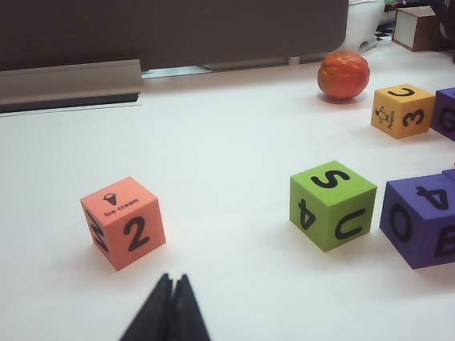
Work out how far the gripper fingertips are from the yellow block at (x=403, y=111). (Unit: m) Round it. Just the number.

0.44

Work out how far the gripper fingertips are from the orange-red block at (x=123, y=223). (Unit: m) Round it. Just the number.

0.21

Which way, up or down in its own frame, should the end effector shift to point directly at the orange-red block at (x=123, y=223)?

down

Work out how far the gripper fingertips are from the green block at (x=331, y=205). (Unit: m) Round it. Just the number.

0.22

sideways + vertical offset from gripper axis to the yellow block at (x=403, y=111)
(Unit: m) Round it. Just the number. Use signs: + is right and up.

(0.24, -0.11)

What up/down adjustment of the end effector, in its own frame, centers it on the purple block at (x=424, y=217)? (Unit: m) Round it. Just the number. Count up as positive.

-0.10

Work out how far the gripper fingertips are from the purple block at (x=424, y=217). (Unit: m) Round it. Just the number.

0.24

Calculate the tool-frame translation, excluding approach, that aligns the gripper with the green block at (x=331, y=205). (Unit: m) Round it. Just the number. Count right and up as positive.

(0.10, -0.11)

